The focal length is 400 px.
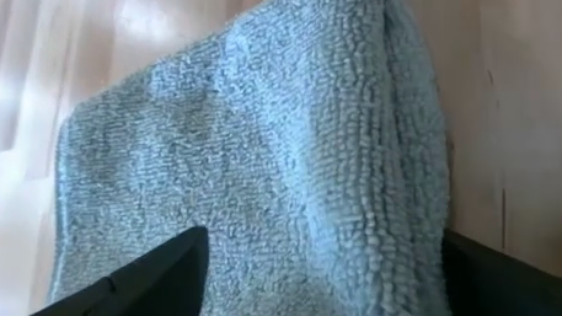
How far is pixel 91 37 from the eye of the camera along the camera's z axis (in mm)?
200

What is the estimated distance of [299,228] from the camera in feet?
0.362

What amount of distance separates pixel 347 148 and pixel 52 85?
0.184 metres

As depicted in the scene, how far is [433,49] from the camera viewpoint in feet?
0.338

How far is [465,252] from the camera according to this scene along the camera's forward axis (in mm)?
86

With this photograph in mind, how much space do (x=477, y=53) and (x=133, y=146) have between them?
0.127 metres

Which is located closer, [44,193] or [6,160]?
[44,193]

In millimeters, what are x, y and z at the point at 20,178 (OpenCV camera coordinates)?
(-142, 11, 217)

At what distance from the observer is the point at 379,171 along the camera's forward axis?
0.094 metres

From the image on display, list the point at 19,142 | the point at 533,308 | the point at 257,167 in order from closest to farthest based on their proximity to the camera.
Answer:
the point at 533,308 → the point at 257,167 → the point at 19,142

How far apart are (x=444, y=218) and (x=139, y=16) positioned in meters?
0.155

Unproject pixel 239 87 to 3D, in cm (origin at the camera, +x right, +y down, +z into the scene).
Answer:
(-1.4, -2.3, 13.6)

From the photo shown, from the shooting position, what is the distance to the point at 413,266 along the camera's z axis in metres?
0.087

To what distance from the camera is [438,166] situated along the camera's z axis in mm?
94

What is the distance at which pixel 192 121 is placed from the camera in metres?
0.146

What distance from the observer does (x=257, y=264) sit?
0.116 m

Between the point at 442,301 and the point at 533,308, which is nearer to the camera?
the point at 533,308

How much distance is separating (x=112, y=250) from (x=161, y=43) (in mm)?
86

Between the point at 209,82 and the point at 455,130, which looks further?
the point at 209,82

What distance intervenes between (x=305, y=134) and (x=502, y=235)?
0.176 ft

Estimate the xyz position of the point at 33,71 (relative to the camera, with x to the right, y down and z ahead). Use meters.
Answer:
(-0.141, -0.049, 0.230)

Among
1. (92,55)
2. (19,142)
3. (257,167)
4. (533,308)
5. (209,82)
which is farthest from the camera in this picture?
(19,142)

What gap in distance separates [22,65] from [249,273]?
0.209 meters
